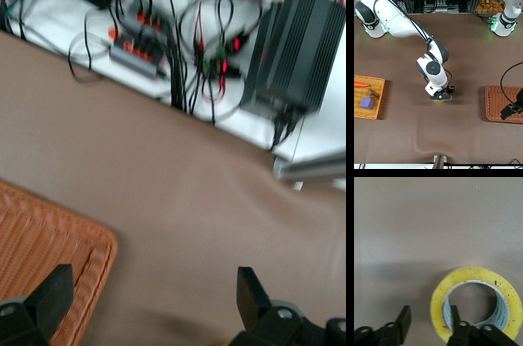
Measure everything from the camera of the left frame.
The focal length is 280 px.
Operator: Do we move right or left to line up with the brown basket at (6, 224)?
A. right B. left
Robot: B
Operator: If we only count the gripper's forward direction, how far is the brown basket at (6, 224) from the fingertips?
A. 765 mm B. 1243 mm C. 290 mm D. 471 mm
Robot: C
